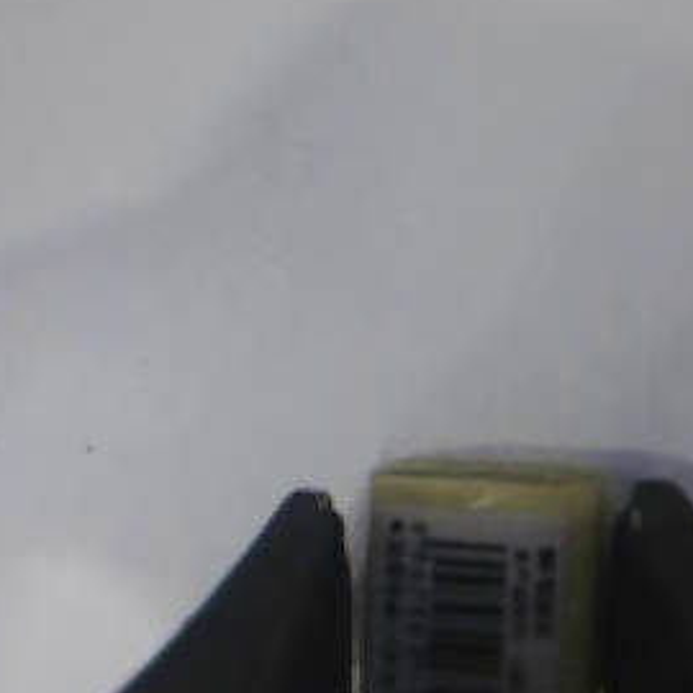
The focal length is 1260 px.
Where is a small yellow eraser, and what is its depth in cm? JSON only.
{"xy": [481, 568], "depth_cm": 10.6}
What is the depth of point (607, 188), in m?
0.12
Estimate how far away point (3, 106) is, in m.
0.13
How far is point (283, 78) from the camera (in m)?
0.13
